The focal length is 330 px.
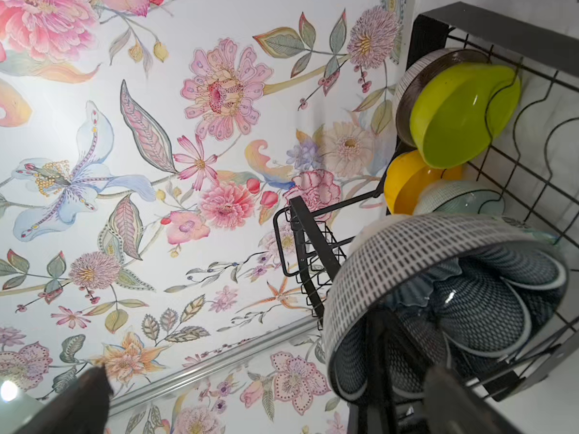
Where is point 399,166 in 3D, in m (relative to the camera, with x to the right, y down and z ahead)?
(0.150, -0.067, 0.465)

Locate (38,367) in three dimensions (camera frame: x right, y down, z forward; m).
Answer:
(-0.583, 0.326, 0.719)

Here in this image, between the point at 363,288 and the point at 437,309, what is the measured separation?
9.6cm

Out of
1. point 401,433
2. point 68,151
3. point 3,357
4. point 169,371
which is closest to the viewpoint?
point 401,433

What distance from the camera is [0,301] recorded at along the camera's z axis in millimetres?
572

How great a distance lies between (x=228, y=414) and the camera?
0.892 meters

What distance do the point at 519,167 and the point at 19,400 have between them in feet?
3.467

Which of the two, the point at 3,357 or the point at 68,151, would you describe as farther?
the point at 3,357

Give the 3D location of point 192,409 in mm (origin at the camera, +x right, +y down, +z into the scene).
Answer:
(-275, 497, 905)

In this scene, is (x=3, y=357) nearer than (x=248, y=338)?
Yes

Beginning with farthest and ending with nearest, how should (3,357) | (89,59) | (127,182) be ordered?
(3,357), (127,182), (89,59)

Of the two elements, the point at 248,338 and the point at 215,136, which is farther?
the point at 248,338

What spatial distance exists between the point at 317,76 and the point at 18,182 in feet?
1.619

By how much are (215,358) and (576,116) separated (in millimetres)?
938

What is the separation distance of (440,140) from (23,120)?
53.6 centimetres

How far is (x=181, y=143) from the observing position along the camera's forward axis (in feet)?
1.710

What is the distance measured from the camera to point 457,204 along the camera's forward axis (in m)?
0.398

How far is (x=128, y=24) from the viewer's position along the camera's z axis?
0.390 meters

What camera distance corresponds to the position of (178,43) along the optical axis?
1.401ft

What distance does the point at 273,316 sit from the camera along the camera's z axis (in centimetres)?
95.2

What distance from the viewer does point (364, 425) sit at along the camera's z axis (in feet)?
0.625

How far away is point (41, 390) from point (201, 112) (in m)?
0.776

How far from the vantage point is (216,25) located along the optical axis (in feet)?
1.426
